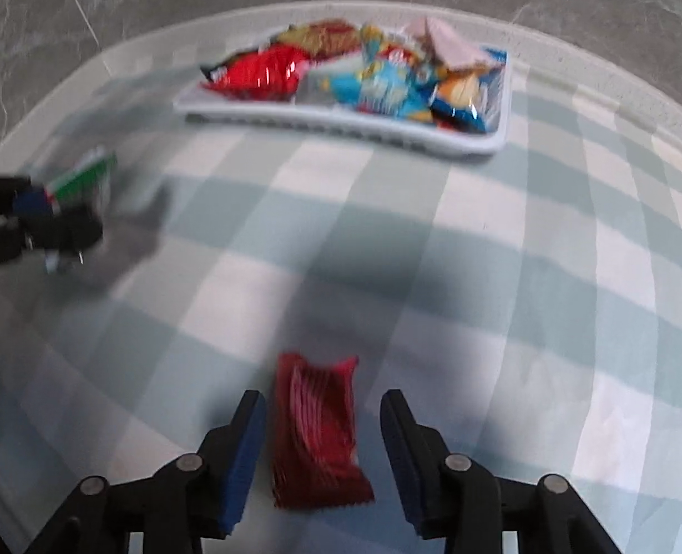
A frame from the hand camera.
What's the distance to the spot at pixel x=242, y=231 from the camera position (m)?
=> ~0.199 m
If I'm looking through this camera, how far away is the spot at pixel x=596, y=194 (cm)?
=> ~19.5 cm
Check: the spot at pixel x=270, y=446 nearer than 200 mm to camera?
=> yes
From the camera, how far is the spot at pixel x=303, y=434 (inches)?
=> ~4.5 in
